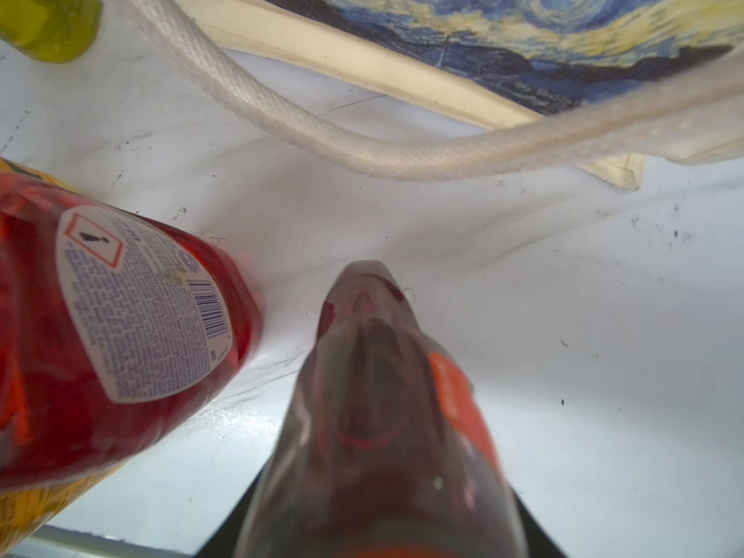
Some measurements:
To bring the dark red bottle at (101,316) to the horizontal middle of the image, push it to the right.
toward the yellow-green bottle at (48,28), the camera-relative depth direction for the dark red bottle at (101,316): farther
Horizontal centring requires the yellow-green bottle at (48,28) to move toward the right.
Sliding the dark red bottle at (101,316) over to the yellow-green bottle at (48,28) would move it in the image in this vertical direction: up.
